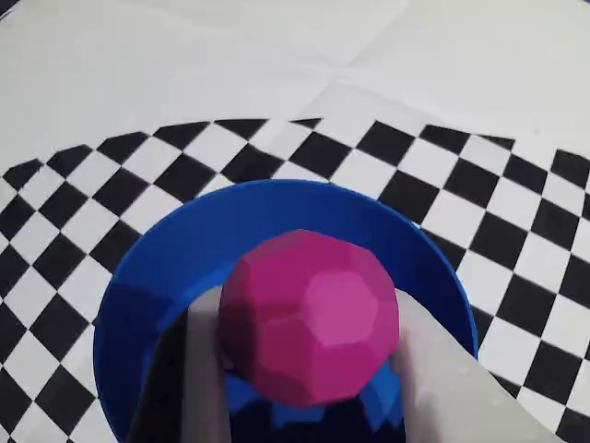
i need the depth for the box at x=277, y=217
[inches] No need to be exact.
Around 6 inches.
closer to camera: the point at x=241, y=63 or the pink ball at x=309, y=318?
The pink ball at x=309, y=318.
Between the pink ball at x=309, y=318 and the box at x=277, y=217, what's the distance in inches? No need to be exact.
Around 3 inches.
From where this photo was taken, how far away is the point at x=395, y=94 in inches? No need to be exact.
Around 9 inches.
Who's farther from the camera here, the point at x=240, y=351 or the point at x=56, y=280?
The point at x=56, y=280.
